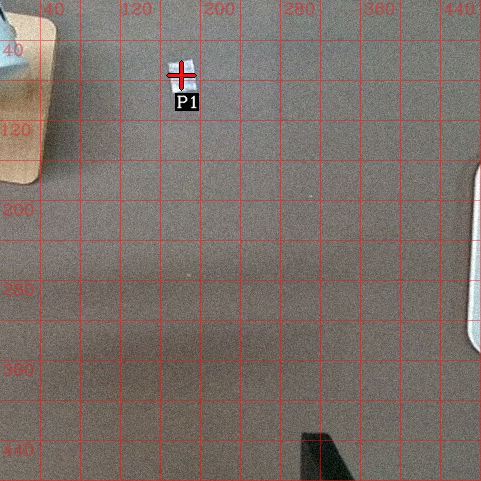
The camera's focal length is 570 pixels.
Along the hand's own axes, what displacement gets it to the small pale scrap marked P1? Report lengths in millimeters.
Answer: right by 19; up by 181; forward by 411
